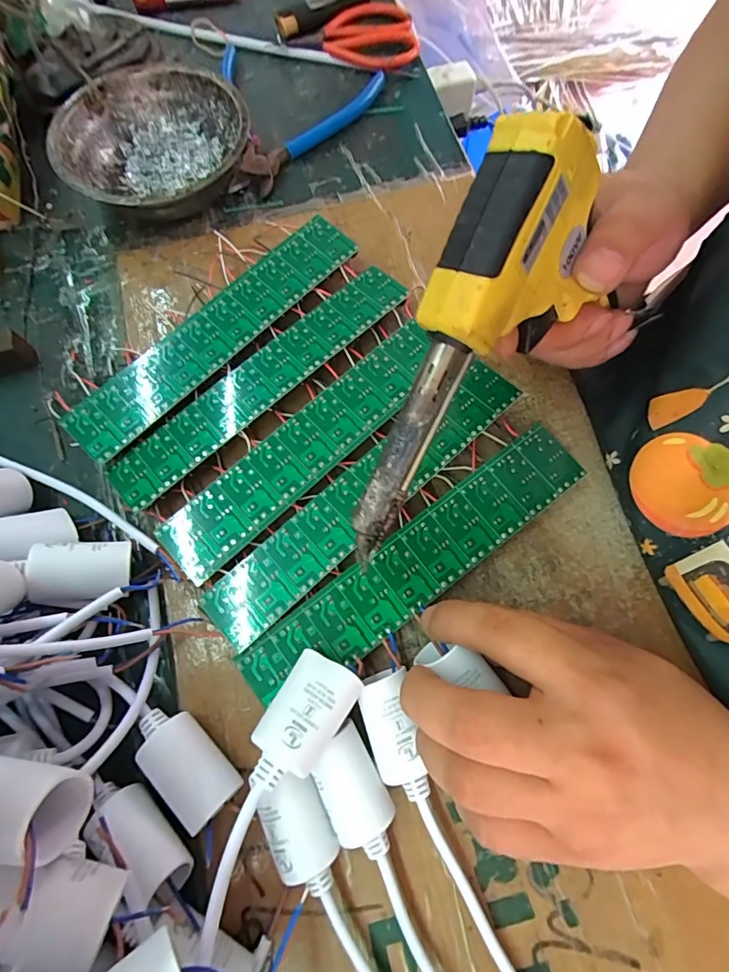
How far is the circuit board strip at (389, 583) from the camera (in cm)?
24.1
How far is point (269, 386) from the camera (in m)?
0.27
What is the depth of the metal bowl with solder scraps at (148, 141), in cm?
32.1
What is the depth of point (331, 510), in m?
0.25
